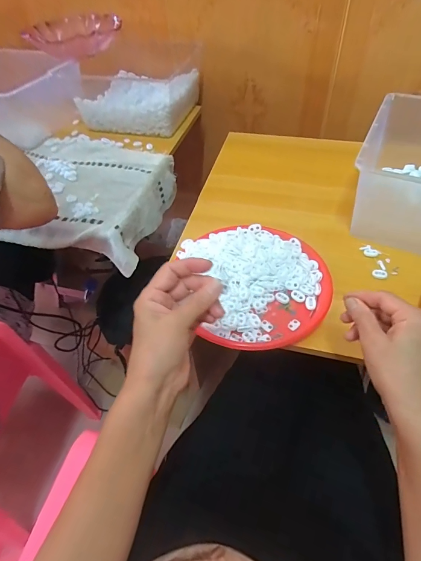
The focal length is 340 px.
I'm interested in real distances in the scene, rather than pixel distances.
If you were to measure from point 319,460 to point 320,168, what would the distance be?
20.95 inches

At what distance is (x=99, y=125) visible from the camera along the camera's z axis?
869 mm

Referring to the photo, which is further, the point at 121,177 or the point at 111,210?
the point at 121,177

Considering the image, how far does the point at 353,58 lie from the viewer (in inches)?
32.91

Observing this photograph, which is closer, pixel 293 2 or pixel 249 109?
pixel 293 2

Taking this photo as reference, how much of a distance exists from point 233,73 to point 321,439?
2.982 feet

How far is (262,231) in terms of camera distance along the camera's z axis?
58.1 centimetres

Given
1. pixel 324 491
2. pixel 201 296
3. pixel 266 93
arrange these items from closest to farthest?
pixel 201 296
pixel 324 491
pixel 266 93

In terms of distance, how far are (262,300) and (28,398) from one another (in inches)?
35.02

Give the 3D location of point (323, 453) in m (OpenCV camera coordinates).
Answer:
(0.147, 0.225, 0.448)

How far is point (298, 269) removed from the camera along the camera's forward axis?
0.535 metres

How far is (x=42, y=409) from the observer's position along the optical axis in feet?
3.439

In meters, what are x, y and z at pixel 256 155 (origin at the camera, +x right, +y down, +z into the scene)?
(0.096, -0.263, 0.726)

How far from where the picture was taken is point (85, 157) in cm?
79.7

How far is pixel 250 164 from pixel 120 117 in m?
0.361

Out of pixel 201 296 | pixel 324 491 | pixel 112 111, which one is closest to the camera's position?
pixel 201 296

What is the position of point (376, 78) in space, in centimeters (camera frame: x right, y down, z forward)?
(41.1, -50.1, 85.4)

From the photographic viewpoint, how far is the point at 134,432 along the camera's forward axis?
0.973 ft

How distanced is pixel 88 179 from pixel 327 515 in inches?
28.68

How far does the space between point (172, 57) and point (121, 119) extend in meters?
0.253

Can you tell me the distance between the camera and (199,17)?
85.8 centimetres

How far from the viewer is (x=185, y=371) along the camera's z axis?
31.3cm
